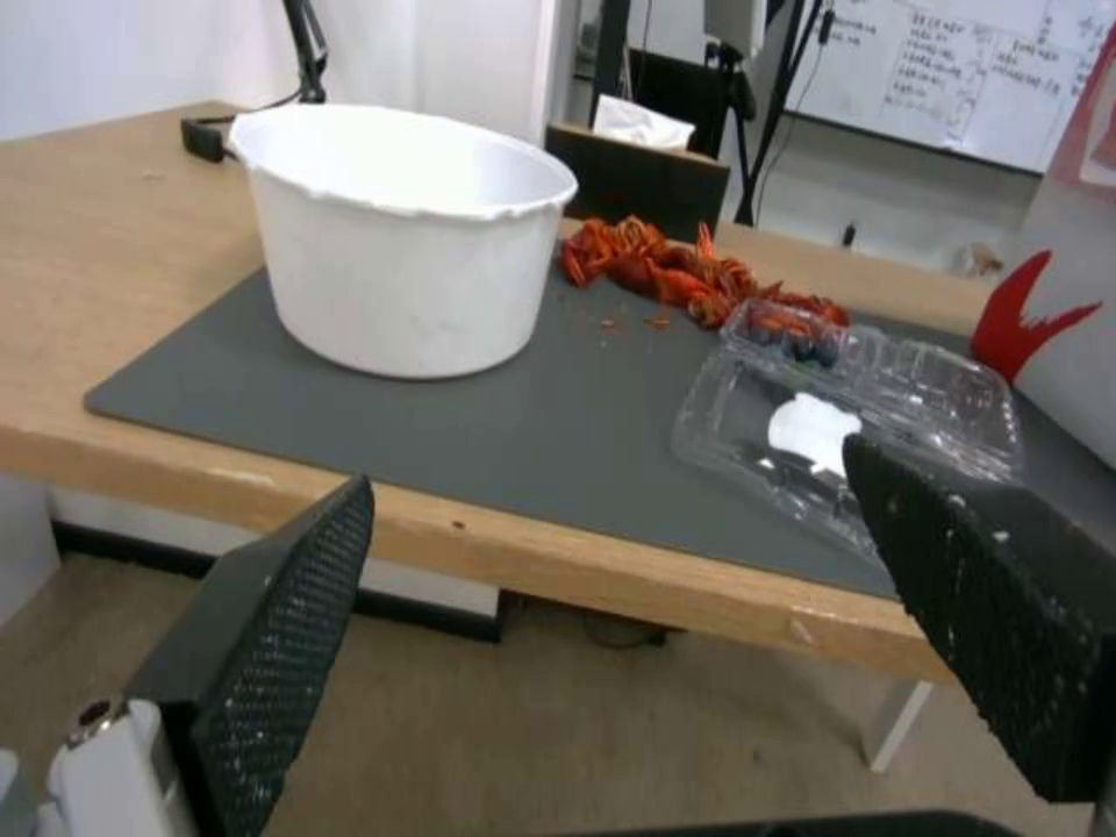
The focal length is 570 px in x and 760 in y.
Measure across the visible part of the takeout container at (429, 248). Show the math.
Actual span: about 17.9 cm
Edges: (258, 219), (548, 269)
Apparent span = sqrt((548 - 258)^2 + (269 - 219)^2) = 294 px
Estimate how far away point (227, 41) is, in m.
0.802
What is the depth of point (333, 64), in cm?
80.9
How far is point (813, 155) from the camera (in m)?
2.648
